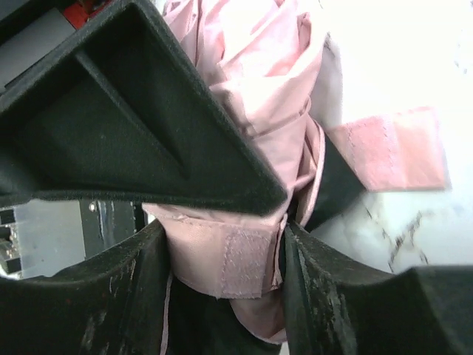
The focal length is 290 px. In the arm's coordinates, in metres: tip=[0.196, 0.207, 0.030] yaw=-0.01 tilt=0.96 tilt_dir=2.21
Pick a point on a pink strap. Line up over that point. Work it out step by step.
Pink strap: pixel (393, 151)
Going straight down, the gripper lands at: (254, 208)
Offset right in the picture ≈ 0.071 m
Offset up in the picture ≈ 0.035 m
Picture right, in the arm's axes = (cos(yaw), sin(yaw)) = (cos(-0.01), sin(-0.01)) = (1.000, -0.010)
Picture up, in the arm's axes = (-sin(yaw), cos(yaw)) = (0.010, 1.000)
Move = offset right * picture right + offset up * picture up = 0.071 * (1.000, -0.010) + 0.035 * (0.010, 1.000) = (0.071, 0.034) m
Target = tip + move = (0.196, 0.207) + (0.071, 0.034) = (0.267, 0.241) m
Length of the move = sqrt(0.071^2 + 0.034^2) = 0.079 m
Lined up already (within 0.02 m)? 0.079 >= 0.02, so no
